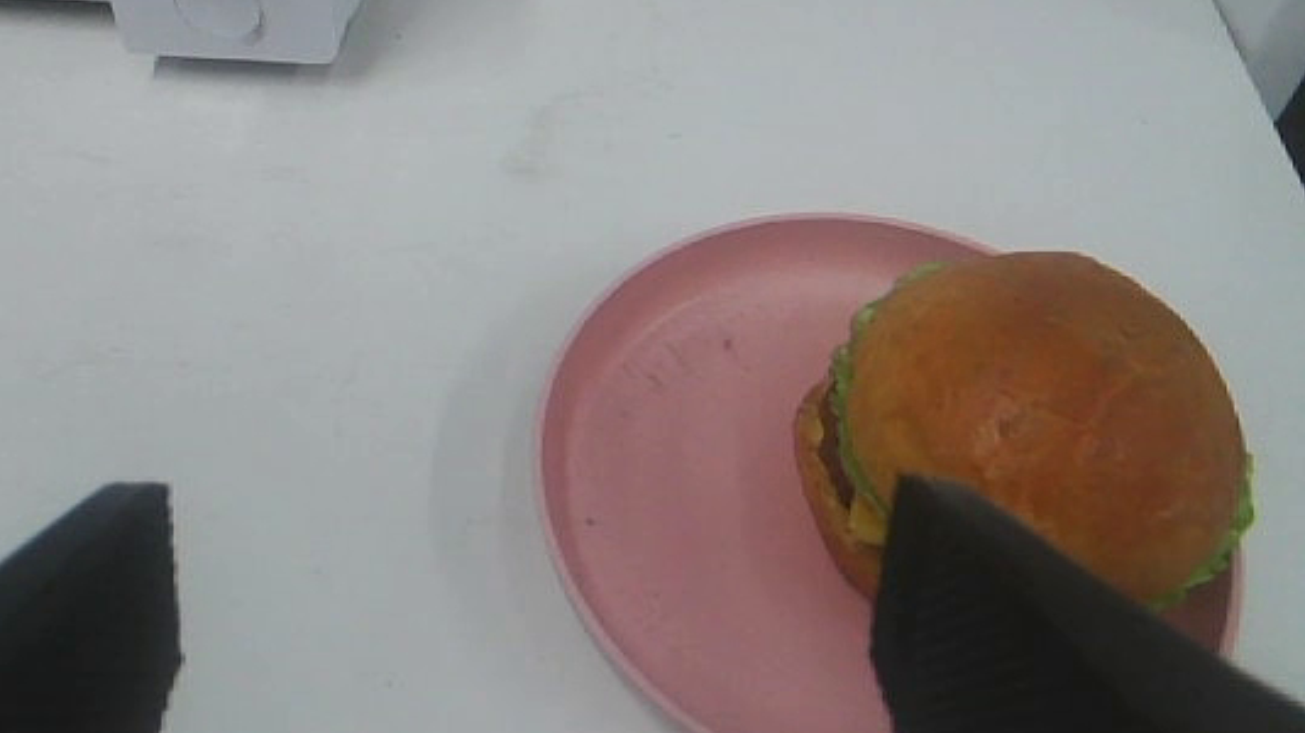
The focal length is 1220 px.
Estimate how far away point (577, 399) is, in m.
0.42
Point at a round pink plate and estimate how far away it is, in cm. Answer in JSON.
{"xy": [685, 448], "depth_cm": 41.1}
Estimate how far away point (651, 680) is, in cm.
35.6
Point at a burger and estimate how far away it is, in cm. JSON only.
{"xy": [1039, 387], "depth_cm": 29.7}
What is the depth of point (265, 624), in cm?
37.3
